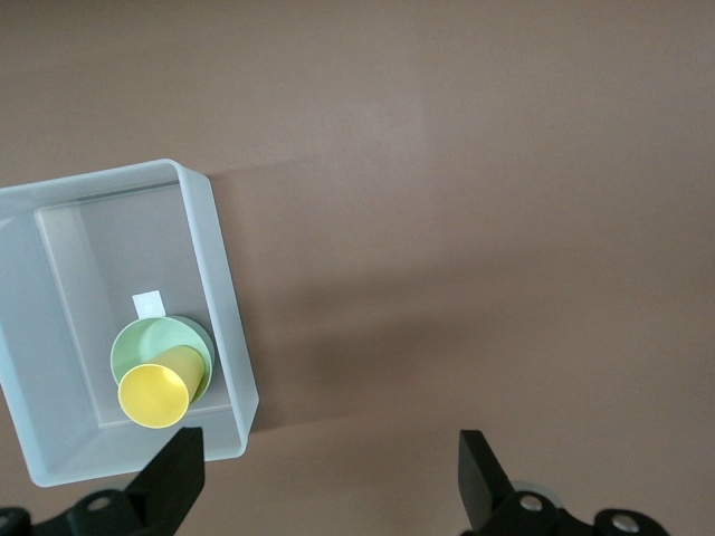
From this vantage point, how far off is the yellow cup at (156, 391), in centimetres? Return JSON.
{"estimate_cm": 47.5}
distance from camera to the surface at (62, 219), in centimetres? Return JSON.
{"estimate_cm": 52.6}
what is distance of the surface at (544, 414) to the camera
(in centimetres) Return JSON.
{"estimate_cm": 57.0}
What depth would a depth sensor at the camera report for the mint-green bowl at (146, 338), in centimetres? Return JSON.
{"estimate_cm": 55.2}
